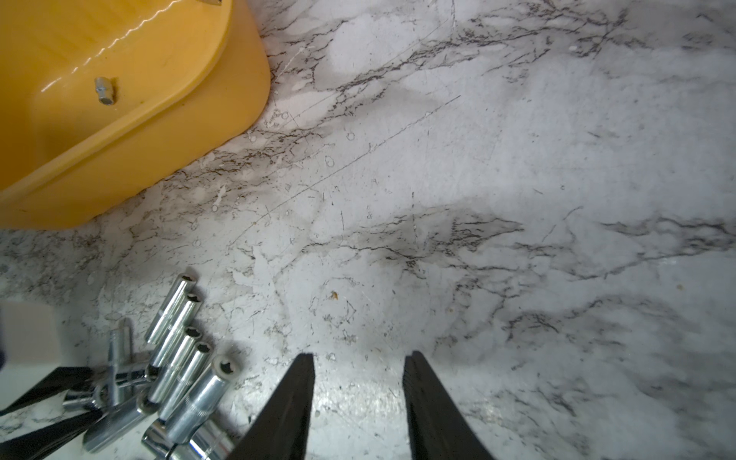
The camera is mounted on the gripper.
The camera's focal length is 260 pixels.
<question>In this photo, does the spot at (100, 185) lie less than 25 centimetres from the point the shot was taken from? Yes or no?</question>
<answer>yes</answer>
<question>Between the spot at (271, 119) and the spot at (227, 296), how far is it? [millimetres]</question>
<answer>I get 124 millimetres.</answer>
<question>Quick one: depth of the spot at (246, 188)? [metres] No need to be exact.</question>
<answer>It's 0.19 metres away.</answer>
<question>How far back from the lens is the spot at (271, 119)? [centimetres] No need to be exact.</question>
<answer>Estimated at 19 centimetres.</answer>
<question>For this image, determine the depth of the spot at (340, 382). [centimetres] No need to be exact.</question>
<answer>Close to 16 centimetres.</answer>
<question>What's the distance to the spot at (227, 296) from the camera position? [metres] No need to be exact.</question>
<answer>Maybe 0.18 metres.</answer>
